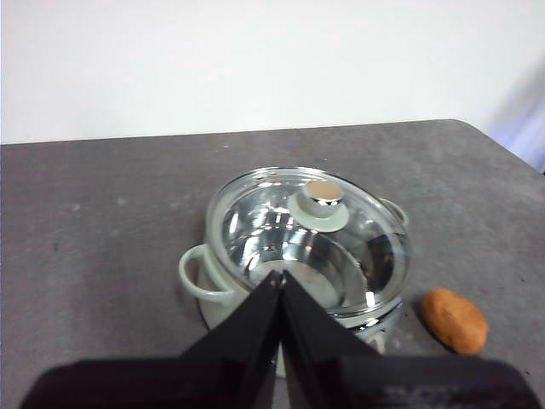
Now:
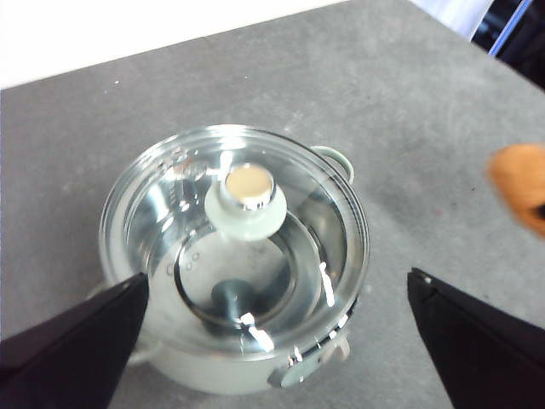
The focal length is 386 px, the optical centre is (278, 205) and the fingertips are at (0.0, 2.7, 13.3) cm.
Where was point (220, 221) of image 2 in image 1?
[296, 214]
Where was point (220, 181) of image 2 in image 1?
[303, 188]
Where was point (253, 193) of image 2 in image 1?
[326, 197]
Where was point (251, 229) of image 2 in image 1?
[319, 225]
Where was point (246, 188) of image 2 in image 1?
[321, 194]
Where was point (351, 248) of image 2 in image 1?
[396, 269]
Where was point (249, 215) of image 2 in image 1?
[319, 214]
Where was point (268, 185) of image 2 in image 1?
[338, 195]
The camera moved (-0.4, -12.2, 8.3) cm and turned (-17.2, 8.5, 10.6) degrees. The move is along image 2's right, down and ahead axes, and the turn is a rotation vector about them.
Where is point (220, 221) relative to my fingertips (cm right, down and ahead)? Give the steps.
Match in image 1: (296, 214)
Lens distortion: small
Without the rotation = (296, 214) rotated by (17.2, -8.5, -10.6) degrees = (228, 97)
Shift in y = 97 - 221 = -124 px
Pixels from centre = 97 - 205 = -108 px
Depth = (focal length * move down - pixels from centre * move ahead) / shift = (386 * (-12.2) - (-108) * 8.3) / (-124) = (-4709.2 - (-896.4)) / (-124) = -3812.8 / (-124) = 30.7 cm
Right of the camera = (x - centre x) * depth / focal length = (220 - 278) * 30.7 / 386 = -4.6 cm
Down from the camera = (y - centre y) * depth / focal length = (221 - 205) * 30.7 / 386 = 1.3 cm
From the fingertips = (right, down, depth) - fingertips = (-4.6, 1.3, 30.7) - (0.0, 2.7, 13.3) = (-4.6, -1.4, 17.4) cm
Would closing now pinch that exact spot? no
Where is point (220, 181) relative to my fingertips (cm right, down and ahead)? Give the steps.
Match in image 1: (303, 188)
Lens distortion: small
Without the rotation = (303, 188) rotated by (17.2, -8.5, -10.6) degrees = (230, 68)
Shift in y = 68 - 181 = -113 px
Pixels from centre = 68 - 205 = -137 px
Depth = (focal length * move down - pixels from centre * move ahead) / shift = (386 * (-12.2) - (-137) * 8.3) / (-113) = (-4709.2 - (-1137.1)) / (-113) = -3572.1 / (-113) = 31.6 cm
Right of the camera = (x - centre x) * depth / focal length = (220 - 278) * 31.6 / 386 = -4.7 cm
Down from the camera = (y - centre y) * depth / focal length = (181 - 205) * 31.6 / 386 = -2.0 cm
From the fingertips = (right, down, depth) - fingertips = (-4.7, -2.0, 31.6) - (0.0, 2.7, 13.3) = (-4.7, -4.7, 18.3) cm
Would closing now pinch that exact spot? no
